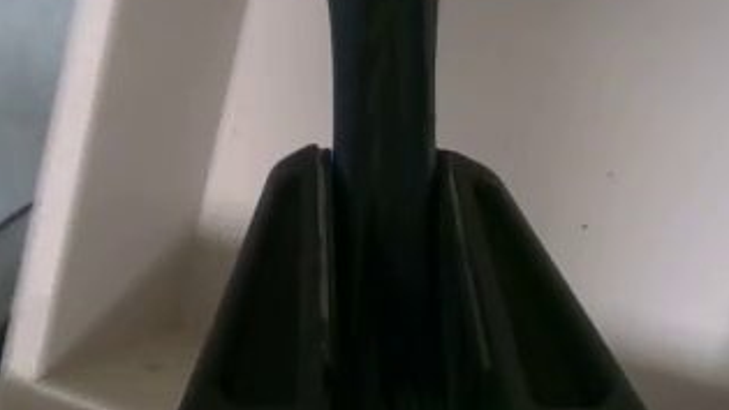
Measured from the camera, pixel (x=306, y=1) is 44 centimeters away.
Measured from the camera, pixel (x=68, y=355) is 35 centimeters away.
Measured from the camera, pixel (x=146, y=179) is 38 centimeters away.
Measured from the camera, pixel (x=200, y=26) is 39 centimeters away.
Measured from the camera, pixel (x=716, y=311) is 42 centimeters away.
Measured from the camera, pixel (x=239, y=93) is 44 centimeters away.
